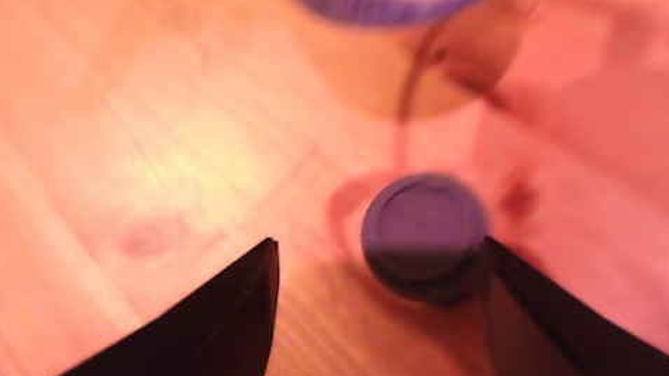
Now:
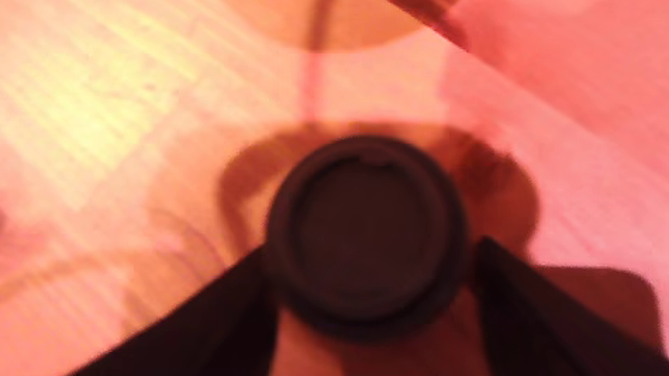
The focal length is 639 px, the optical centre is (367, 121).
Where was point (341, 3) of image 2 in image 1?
[422, 86]
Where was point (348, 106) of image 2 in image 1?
[427, 154]
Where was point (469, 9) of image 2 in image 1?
[513, 90]
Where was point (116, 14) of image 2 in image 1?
[267, 95]
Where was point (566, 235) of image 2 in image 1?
[581, 241]
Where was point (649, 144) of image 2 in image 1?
[640, 180]
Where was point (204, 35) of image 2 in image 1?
[327, 108]
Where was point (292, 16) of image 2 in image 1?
[388, 95]
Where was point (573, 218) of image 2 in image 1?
[586, 230]
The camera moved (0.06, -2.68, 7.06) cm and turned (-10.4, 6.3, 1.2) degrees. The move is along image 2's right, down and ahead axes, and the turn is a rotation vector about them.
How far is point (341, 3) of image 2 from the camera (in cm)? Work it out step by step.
Same point in image 1: (422, 86)
Lens distortion: small
Without the rotation = (422, 86) rotated by (10.4, -6.3, -1.2) degrees = (350, -33)
Shift in y = -33 - 3 = -36 px
Pixels from centre = -33 - 121 = -154 px
Depth = (focal length * move down - pixels from centre * move ahead) / shift = (639 * (-2.68) - (-154) * 7.06) / (-36) = (-1712.52 - (-1087.24)) / (-36) = -625.28 / (-36) = 17.4 cm
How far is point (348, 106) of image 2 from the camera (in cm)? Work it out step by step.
Same point in image 1: (427, 154)
Lens distortion: small
Without the rotation = (427, 154) rotated by (10.4, -6.3, -1.2) degrees = (356, 37)
Shift in y = 37 - 106 = -69 px
Pixels from centre = 37 - 121 = -84 px
Depth = (focal length * move down - pixels from centre * move ahead) / shift = (639 * (-2.68) - (-84) * 7.06) / (-69) = (-1712.52 - (-593.04)) / (-69) = -1119.48 / (-69) = 16.2 cm
